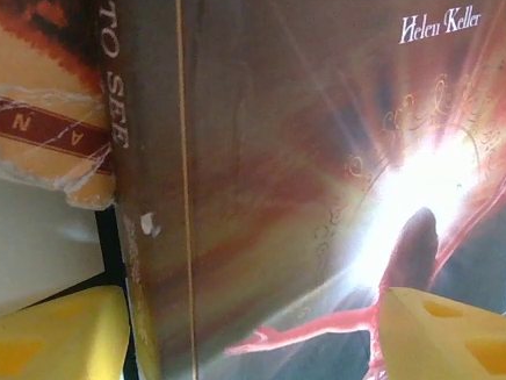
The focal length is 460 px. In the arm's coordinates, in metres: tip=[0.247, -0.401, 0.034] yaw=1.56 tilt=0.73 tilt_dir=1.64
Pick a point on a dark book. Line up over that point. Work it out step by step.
Dark book: at (338, 40)
Going straight down, the gripper lands at: (254, 308)
Error right in the image ≈ 0.016 m
Error up in the image ≈ 0.053 m
Image right, in the arm's axes = (cos(yaw), sin(yaw)) = (cos(1.56), sin(1.56)) = (0.011, 1.000)
Image up, in the arm's axes = (-sin(yaw), cos(yaw)) = (-1.000, 0.011)
Move = error right × image right + error up × image up = 0.016 × (0.011, 1.000) + 0.053 × (-1.000, 0.011) = (-0.053, 0.017) m
New position = tip + move = (0.247, -0.401) + (-0.053, 0.017) = (0.194, -0.384) m
Length of the move = √((-0.053)² + 0.017²) = 0.056 m
Lined up before moving (within 0.02 m)? 0.056 ≥ 0.02, so no
